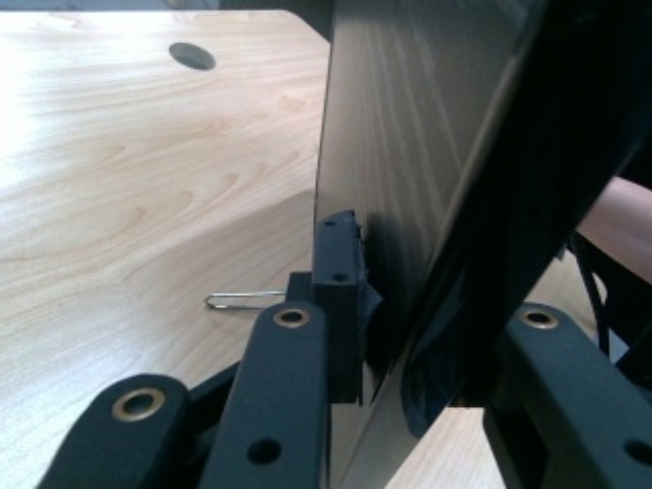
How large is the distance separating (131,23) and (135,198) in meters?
0.254

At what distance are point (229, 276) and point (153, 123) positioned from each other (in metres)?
0.166

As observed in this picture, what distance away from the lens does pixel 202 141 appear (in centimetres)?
40.1

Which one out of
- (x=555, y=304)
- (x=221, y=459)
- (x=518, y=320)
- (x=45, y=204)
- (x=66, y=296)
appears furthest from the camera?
(x=555, y=304)

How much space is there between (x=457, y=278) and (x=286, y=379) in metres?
0.028

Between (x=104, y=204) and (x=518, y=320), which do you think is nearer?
(x=518, y=320)

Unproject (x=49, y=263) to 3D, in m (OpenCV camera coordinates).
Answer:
(-0.167, 0.012, 0.273)

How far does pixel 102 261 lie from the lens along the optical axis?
0.946 ft

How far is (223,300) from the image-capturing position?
12.05 inches

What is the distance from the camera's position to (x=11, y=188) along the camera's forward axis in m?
0.294

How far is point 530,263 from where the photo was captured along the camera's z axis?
0.194 feet

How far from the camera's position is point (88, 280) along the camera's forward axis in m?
0.276

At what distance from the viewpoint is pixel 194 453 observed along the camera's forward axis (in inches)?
2.48

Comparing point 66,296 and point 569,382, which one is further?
point 66,296

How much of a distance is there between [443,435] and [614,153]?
305mm

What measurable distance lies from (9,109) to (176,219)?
0.149m

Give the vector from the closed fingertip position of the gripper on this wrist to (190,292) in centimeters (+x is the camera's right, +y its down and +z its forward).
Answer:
(-10.5, 3.0, 18.9)

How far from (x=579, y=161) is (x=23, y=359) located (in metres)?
0.273

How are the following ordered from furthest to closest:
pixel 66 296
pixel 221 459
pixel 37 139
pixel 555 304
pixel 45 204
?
1. pixel 555 304
2. pixel 37 139
3. pixel 45 204
4. pixel 66 296
5. pixel 221 459

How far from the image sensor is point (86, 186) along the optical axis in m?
0.319

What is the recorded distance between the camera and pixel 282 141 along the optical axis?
0.450m

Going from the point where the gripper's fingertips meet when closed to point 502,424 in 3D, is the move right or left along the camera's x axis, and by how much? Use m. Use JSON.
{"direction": "right", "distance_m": 0.017}

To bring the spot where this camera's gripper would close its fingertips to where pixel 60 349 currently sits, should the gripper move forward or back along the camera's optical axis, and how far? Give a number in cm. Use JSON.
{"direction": "forward", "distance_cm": 13.4}

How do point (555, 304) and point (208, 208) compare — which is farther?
point (555, 304)

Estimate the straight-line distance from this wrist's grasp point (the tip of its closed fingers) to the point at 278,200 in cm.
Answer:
28.9

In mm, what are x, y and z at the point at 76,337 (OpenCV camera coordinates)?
(-140, 52, 253)

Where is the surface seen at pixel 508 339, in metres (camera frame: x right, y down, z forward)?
(0.030, 0.016, 0.072)
